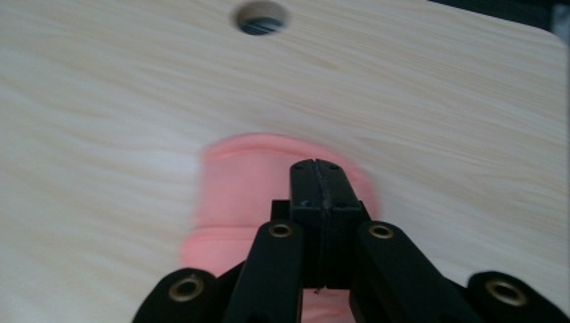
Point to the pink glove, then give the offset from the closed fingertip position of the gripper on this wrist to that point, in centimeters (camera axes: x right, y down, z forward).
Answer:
(249, 195), offset (-3.0, 1.2, 6.4)

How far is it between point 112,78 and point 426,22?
26.9 centimetres

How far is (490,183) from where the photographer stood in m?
0.186

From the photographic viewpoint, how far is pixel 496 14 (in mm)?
259

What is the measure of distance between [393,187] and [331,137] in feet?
0.171

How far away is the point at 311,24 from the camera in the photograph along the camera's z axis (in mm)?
255

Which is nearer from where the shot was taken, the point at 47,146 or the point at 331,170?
the point at 331,170

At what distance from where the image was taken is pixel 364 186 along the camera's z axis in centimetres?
18.6

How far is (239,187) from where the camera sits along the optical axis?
0.589 ft

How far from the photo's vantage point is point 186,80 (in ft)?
0.743

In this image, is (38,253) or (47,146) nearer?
(38,253)

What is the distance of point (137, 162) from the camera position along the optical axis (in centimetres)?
19.4

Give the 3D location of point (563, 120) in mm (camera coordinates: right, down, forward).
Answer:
(201, -30, 208)

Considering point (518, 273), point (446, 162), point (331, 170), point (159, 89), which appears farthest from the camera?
point (159, 89)

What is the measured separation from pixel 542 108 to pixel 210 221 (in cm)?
24.9

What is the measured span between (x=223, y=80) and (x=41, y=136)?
0.134m

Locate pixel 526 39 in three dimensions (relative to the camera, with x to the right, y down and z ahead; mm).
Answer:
(205, -104, 245)

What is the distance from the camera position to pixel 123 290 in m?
0.158
